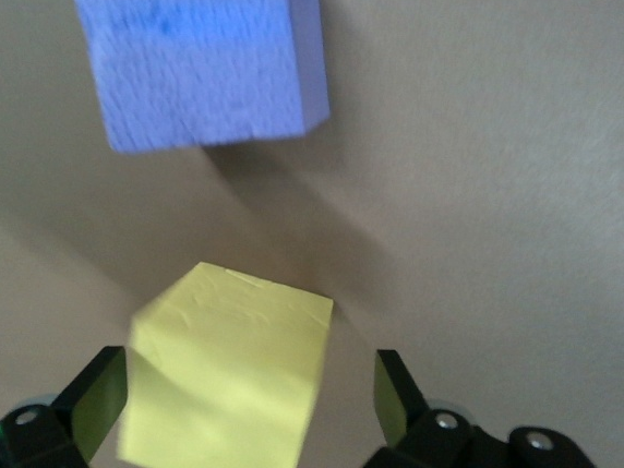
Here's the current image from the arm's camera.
On which side should I place a label so it stays clear of the light blue block at pixel (205, 43), left or right?
Right.
Working up from the photo's lower edge, would the light blue block at pixel (205, 43) be met sooner than the yellow block at pixel (227, 350)?
No.
